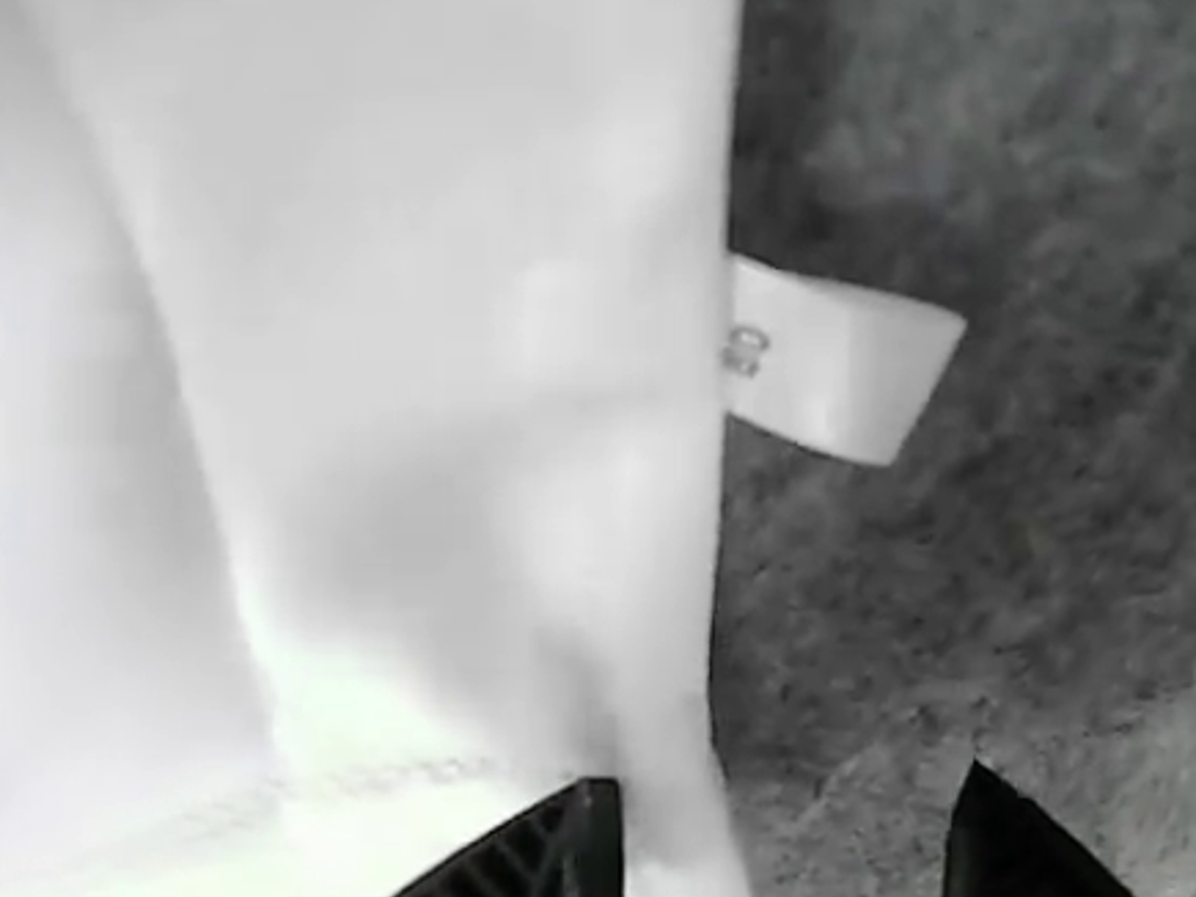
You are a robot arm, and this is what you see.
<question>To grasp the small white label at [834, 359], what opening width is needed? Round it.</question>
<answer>2 centimeters.</answer>
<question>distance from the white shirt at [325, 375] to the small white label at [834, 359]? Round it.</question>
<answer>4 centimeters.</answer>
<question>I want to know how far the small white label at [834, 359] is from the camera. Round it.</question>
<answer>11 centimeters.</answer>
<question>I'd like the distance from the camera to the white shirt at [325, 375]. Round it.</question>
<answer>10 centimeters.</answer>
